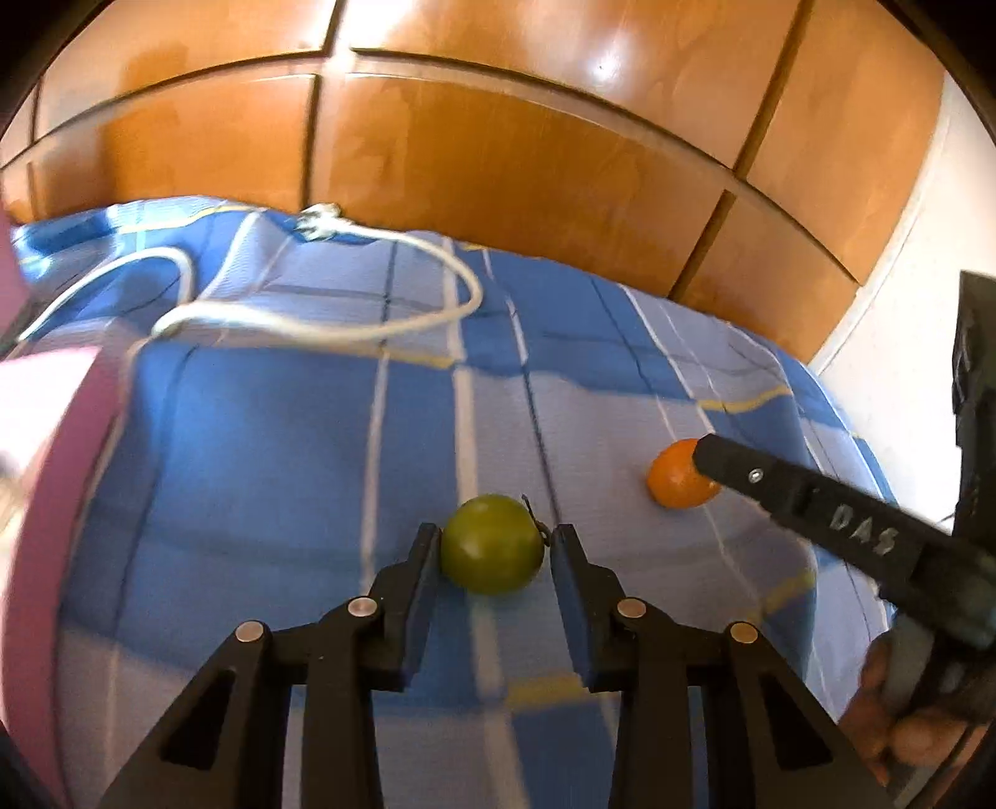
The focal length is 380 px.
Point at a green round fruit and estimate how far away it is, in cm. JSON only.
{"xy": [492, 543], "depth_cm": 10.2}
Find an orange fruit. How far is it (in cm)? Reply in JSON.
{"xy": [679, 476], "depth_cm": 15.9}
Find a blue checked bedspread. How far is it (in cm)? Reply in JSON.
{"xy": [249, 436], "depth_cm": 13.1}
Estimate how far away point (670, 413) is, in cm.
22.7
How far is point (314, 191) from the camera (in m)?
0.25
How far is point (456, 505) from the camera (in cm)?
14.6
